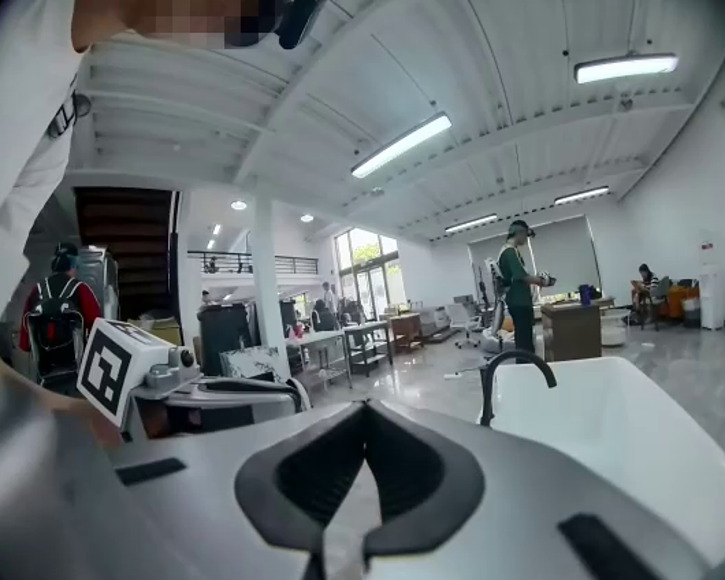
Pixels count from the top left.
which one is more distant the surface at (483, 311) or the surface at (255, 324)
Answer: The surface at (483, 311).
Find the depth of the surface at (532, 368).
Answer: 0.95 m.
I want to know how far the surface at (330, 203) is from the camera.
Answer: 3.63 m.
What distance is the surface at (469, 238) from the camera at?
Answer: 5.16 m.
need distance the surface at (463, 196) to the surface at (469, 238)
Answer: 1.58 m.
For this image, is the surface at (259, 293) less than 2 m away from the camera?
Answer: No.
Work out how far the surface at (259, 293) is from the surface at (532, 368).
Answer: 2.79 m.
